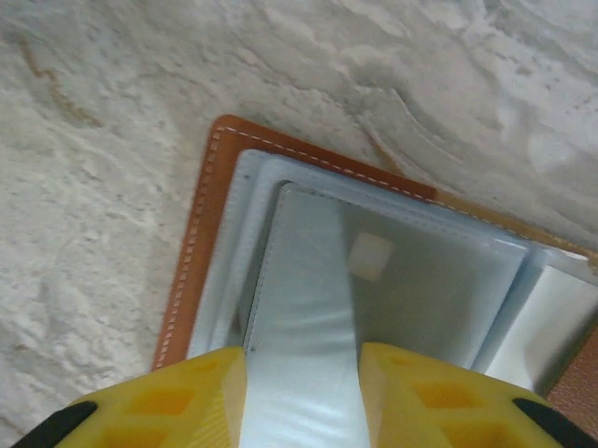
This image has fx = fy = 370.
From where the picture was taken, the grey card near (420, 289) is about 0.091 meters away.
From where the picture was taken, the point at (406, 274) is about 0.090 meters away.
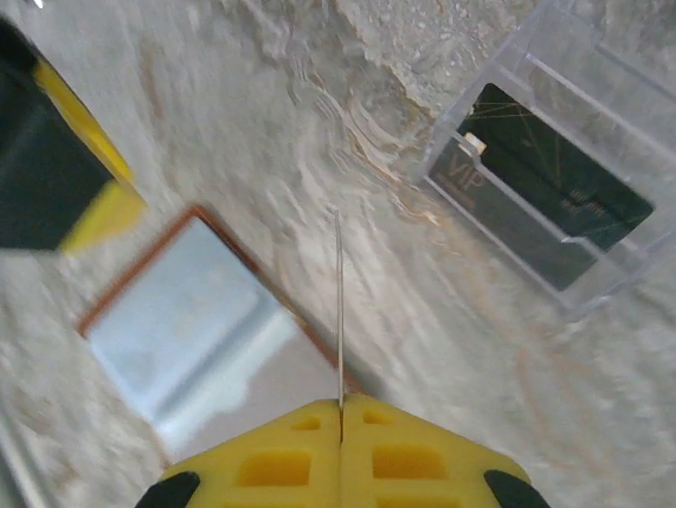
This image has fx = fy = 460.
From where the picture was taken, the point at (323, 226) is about 0.255 meters away.
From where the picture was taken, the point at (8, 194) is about 0.152 meters away.
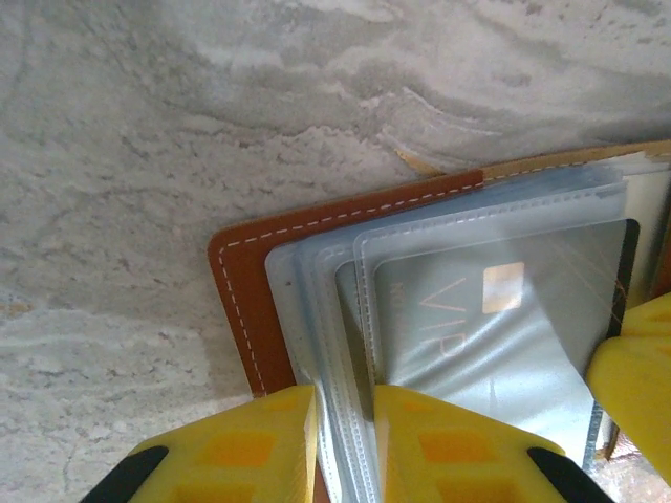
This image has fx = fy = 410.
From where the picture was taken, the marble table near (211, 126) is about 0.071 meters away.
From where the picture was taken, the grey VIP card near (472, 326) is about 0.086 meters away.
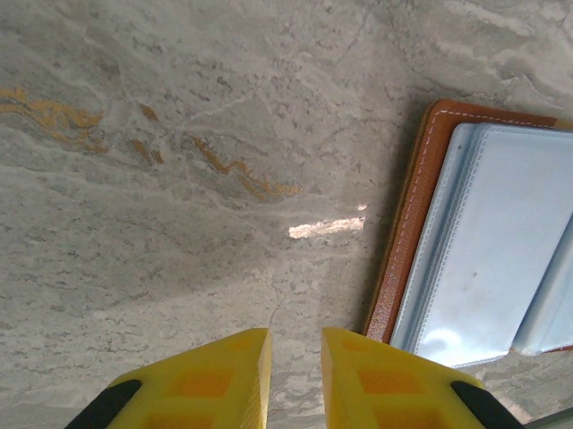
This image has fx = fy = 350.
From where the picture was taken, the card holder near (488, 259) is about 0.122 meters away.
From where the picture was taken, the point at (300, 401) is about 0.142 meters away.
